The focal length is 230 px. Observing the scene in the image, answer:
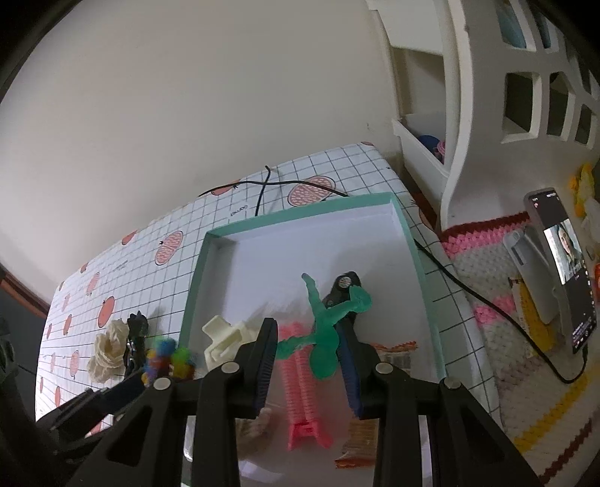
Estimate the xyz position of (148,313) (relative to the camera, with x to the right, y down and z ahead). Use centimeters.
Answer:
(-23.1, 7.3, 28.2)

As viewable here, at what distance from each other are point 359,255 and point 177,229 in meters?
0.32

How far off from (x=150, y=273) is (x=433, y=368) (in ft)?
1.34

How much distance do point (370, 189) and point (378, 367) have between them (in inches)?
9.97

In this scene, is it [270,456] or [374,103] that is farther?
[374,103]

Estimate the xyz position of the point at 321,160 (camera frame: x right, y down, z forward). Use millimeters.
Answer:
(29, -170, 351)

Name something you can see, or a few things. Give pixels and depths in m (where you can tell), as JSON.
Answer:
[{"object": "phone", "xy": [563, 270]}, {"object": "pink ribbed clip", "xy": [304, 393], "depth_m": 0.148}, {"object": "crocheted mat", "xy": [499, 318], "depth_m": 0.155}]

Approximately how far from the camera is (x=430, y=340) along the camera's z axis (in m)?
0.16

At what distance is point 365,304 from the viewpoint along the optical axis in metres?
0.13

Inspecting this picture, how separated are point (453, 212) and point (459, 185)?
0.04 m

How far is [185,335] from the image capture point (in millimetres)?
205

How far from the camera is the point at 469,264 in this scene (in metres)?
0.19

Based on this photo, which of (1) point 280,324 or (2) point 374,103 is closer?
(1) point 280,324

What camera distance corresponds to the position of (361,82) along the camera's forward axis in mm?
310

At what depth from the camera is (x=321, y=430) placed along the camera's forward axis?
133 mm

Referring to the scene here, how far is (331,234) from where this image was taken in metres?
0.25

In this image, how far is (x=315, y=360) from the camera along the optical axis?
0.12 m

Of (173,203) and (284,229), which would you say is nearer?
(284,229)
